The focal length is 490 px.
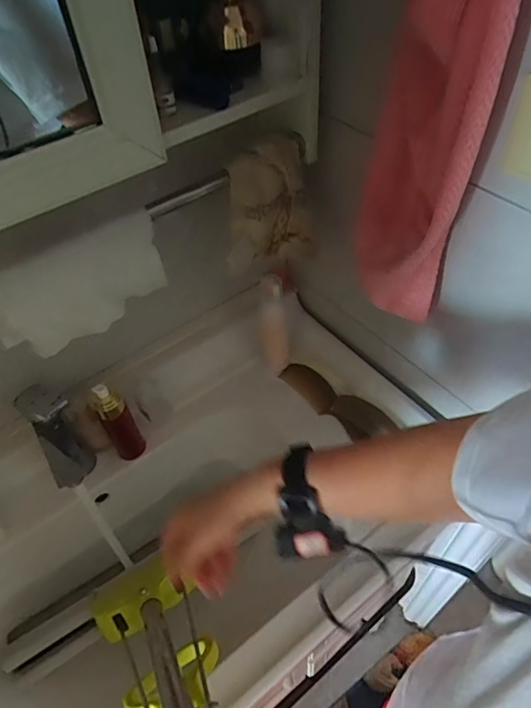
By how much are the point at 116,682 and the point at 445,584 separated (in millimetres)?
874

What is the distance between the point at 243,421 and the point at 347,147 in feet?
1.461

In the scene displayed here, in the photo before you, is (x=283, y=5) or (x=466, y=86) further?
(x=283, y=5)

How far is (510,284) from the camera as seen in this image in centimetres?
52.1

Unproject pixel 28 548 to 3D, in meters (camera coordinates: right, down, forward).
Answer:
(-0.352, 0.289, 0.732)

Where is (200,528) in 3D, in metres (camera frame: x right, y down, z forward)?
(-0.062, 0.167, 0.472)

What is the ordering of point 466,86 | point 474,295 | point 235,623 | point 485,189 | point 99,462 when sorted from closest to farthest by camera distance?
point 466,86 < point 485,189 < point 474,295 < point 235,623 < point 99,462

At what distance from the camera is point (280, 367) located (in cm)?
84.3

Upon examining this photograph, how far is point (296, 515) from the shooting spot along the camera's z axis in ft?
1.509

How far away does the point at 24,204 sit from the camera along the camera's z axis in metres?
0.440

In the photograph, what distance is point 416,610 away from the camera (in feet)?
4.186

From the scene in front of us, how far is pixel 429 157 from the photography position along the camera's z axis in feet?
1.584

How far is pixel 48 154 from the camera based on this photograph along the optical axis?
1.399ft

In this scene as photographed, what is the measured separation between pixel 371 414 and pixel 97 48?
604 mm

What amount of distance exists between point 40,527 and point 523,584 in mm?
714

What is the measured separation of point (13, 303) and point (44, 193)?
117 millimetres

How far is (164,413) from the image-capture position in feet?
2.664

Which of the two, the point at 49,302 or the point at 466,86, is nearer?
the point at 466,86

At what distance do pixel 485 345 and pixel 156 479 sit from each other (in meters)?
0.531

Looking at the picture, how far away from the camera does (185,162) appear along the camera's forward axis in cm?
57.4

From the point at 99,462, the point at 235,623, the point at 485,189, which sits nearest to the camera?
the point at 485,189

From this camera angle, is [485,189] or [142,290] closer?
[485,189]

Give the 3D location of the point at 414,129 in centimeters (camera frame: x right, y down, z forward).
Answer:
(14.2, -21.3, 46.8)
